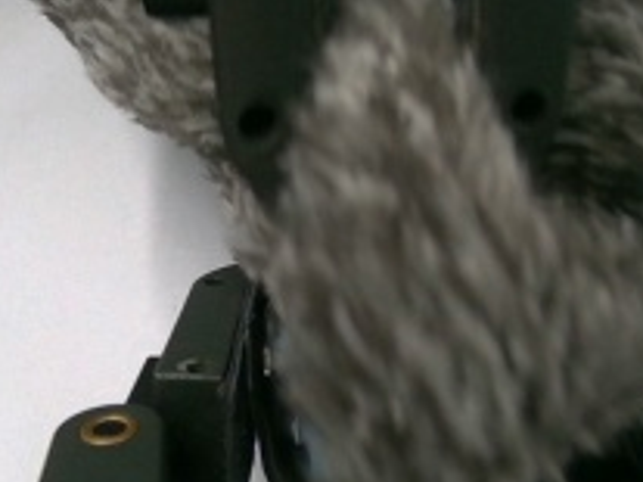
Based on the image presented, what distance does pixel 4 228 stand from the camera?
0.157m

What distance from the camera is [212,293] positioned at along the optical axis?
90 millimetres

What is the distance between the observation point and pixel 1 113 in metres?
0.179

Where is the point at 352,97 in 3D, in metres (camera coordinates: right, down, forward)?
(0.002, -0.011, 0.053)

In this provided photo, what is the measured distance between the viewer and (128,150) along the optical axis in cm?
17.0

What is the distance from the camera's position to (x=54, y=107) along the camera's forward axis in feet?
0.588

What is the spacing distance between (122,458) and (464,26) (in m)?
0.046

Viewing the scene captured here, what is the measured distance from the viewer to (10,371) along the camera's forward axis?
0.447 feet

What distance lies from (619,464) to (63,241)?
0.415ft

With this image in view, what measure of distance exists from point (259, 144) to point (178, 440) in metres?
0.033

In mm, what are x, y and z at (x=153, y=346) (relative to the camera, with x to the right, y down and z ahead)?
(-35, 22, 139)

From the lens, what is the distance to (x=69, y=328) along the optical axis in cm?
14.2

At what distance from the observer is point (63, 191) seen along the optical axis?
6.43 inches

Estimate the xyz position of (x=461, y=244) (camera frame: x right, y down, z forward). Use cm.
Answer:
(1.1, 0.0, 5.5)

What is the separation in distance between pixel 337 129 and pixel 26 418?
10.7 centimetres

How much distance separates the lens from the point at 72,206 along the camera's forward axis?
160 mm

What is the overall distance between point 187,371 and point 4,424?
0.265 ft

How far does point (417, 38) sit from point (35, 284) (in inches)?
4.75
